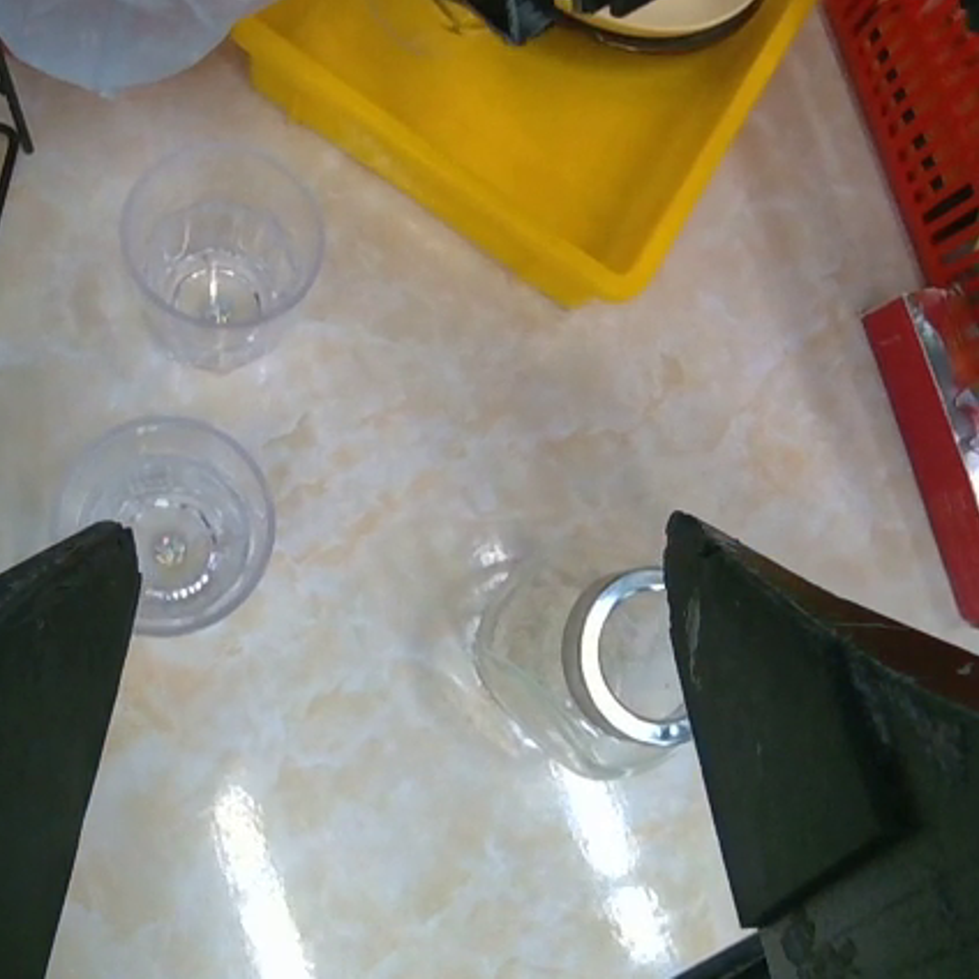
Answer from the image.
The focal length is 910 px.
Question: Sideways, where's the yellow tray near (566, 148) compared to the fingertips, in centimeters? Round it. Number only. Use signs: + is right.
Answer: 10

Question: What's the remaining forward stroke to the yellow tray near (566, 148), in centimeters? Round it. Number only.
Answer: 38

